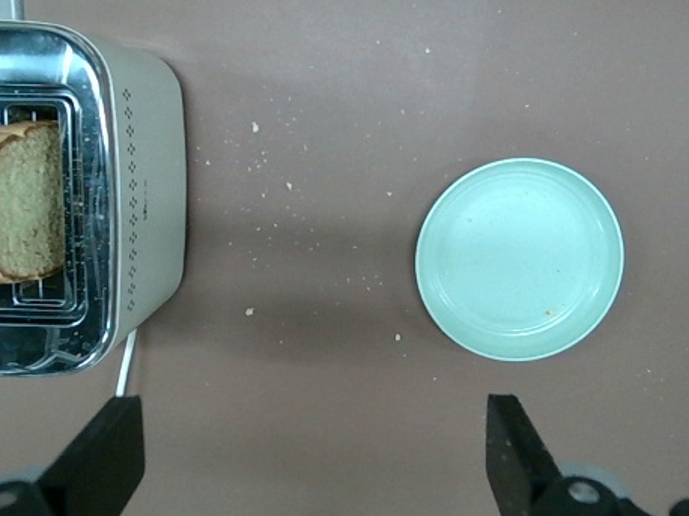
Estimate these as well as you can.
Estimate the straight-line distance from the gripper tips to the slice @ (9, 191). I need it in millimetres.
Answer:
295 mm
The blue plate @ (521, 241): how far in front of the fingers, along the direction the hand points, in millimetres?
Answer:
409 mm
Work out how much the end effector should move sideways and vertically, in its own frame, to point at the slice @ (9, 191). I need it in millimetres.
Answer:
208 mm to the left / 41 mm up
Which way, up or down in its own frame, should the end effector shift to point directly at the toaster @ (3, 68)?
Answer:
up
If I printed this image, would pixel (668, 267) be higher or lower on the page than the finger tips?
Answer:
higher
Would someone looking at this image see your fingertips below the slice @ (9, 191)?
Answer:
yes
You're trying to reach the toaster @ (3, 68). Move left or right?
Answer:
left
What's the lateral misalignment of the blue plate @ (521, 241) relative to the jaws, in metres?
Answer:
0.174 m to the right
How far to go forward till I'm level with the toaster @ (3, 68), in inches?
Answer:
9.1 in
